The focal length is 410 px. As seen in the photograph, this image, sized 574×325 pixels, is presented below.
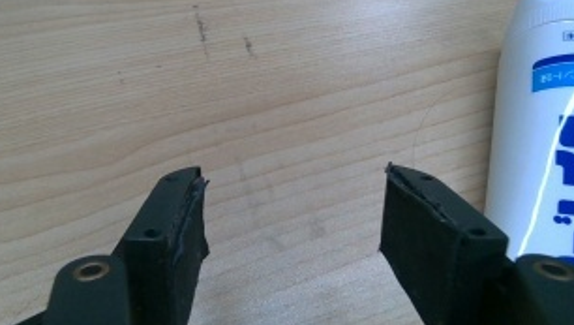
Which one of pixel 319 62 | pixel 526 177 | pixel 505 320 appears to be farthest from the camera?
pixel 319 62

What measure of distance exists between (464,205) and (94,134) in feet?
0.493

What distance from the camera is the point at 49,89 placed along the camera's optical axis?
184 mm

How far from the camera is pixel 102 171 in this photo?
0.531 feet

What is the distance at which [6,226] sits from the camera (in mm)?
147

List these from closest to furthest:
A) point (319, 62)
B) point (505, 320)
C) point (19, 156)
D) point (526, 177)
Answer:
point (505, 320), point (526, 177), point (19, 156), point (319, 62)

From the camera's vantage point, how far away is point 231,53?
20.1 cm

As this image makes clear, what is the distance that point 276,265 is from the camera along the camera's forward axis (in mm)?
144

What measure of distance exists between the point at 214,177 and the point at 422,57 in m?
0.118

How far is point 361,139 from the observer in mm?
176

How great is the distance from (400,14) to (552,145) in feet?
0.362

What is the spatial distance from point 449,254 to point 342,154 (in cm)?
9.9

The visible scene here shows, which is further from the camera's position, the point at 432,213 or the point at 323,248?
the point at 323,248

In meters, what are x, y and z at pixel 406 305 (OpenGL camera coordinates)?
(0.040, -0.048, -0.140)

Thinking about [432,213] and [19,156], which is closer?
[432,213]

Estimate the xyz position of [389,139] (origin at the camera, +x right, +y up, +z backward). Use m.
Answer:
(0.043, 0.009, -0.177)

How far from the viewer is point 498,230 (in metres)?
0.073

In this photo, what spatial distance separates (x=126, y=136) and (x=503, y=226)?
0.148 metres

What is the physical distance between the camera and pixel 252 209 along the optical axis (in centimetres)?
15.5

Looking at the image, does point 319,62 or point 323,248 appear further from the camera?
point 319,62

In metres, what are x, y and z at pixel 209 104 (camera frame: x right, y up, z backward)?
(-0.035, 0.026, -0.183)

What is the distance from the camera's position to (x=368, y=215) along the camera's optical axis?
157 millimetres

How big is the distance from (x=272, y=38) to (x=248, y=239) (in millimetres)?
108
